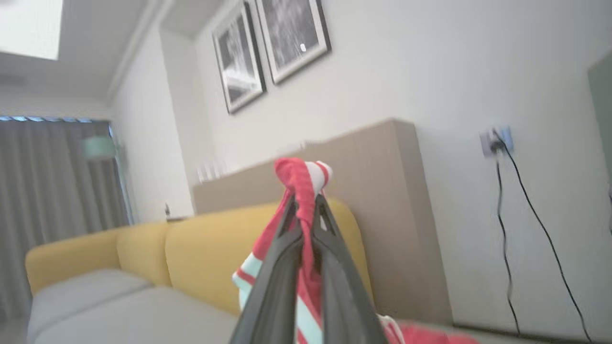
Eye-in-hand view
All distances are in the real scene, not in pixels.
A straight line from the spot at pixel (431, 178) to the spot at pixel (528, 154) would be 0.31 m long.
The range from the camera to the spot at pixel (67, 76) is 2.35 m.
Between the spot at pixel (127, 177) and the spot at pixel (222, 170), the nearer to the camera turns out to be the spot at pixel (222, 170).
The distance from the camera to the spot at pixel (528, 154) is 0.75 m.
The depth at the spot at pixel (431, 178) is 0.94 m.
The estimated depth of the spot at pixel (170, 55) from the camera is 1.77 m.
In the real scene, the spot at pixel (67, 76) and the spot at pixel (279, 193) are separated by 2.95 m, point to point.
